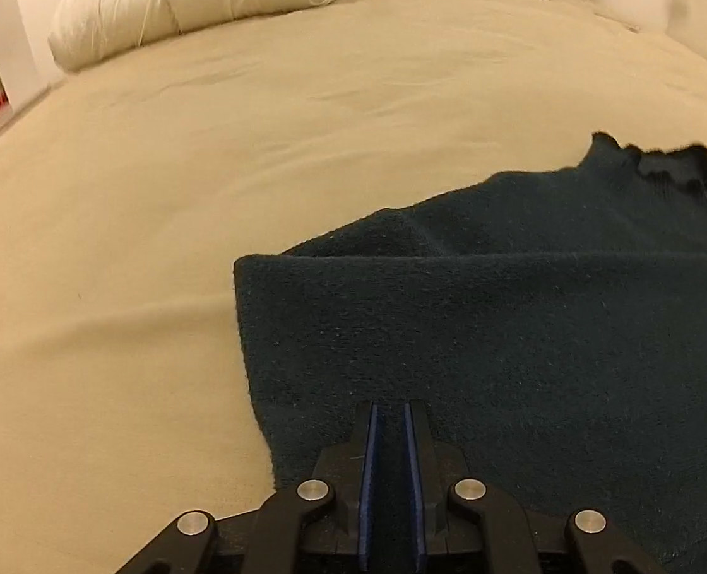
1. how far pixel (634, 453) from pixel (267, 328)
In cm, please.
13.5 cm.
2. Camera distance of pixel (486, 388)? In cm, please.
11.7 cm.
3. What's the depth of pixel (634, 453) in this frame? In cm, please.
9.7 cm.
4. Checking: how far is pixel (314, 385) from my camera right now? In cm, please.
12.1 cm.
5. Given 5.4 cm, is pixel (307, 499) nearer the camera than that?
Nope.
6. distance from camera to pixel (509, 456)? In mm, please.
103 mm.
